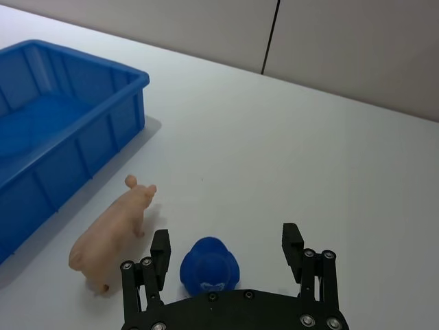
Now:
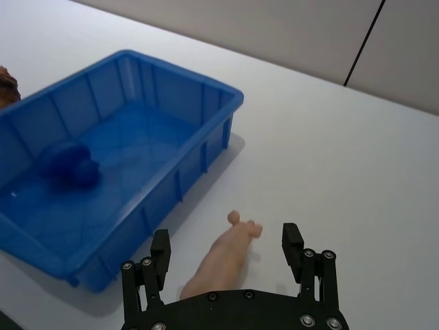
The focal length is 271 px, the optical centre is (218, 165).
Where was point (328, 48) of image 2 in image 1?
[241, 40]
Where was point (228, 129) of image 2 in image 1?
[139, 110]
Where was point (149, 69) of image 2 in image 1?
[59, 58]
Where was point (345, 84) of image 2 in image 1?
[262, 73]
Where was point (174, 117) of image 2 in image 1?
[91, 105]
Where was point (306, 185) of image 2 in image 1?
[216, 158]
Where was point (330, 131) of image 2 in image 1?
[243, 112]
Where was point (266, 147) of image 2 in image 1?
[182, 128]
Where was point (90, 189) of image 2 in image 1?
out of view
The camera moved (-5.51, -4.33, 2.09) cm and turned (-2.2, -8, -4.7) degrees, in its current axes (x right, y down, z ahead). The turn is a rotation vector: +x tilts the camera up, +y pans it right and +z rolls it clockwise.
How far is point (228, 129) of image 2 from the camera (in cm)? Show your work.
Same point in image 1: (139, 110)
Lens distortion: small
Without the rotation = (139, 110) rotated by (2.2, 8, 4.7) degrees = (183, 96)
Parallax in x = 183 − 228 = -45 px
Pixels from centre = 183 − 218 = -35 px
Depth = (focal length × move right − pixels from centre × move ahead) / parallax = (271 × (-5.51) − (-35) × 2.09) / (-45) = (-1493.21 − (-73.15)) / (-45) = -1420.06 / (-45) = 31.6 cm
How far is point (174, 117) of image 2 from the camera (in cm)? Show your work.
Same point in image 1: (91, 105)
Lens distortion: small
Without the rotation = (91, 105) rotated by (2.2, 8, 4.7) degrees = (139, 89)
Parallax in x = 139 − 174 = -35 px
Pixels from centre = 139 − 218 = -79 px
Depth = (focal length × move right − pixels from centre × move ahead) / parallax = (271 × (-5.51) − (-79) × 2.09) / (-35) = (-1493.21 − (-165.11)) / (-35) = -1328.1 / (-35) = 37.9 cm
